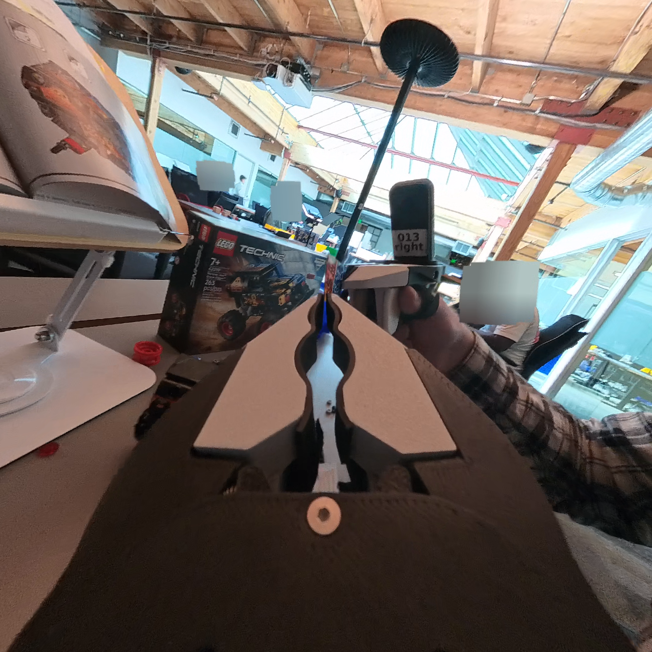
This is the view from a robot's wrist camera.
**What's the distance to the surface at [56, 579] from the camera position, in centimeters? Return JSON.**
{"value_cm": 15.4}

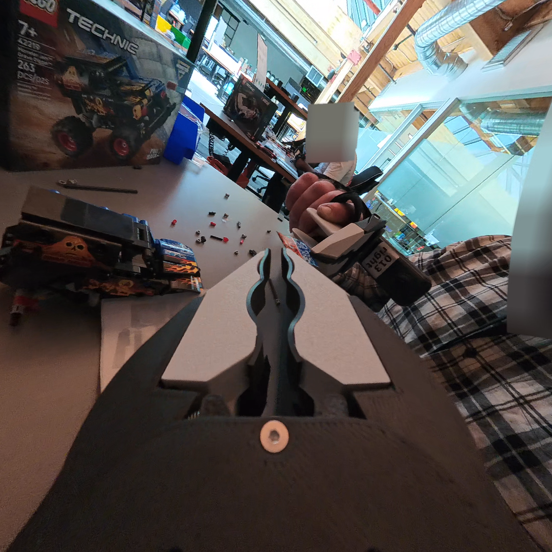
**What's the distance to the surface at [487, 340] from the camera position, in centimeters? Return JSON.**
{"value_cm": 28.3}

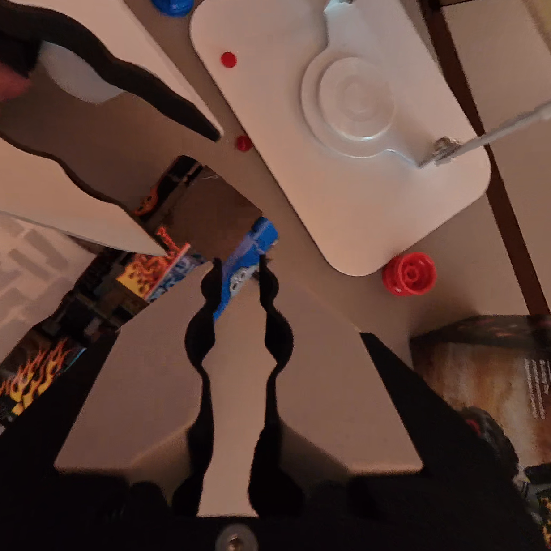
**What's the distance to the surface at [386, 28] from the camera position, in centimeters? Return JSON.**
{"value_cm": 29.9}

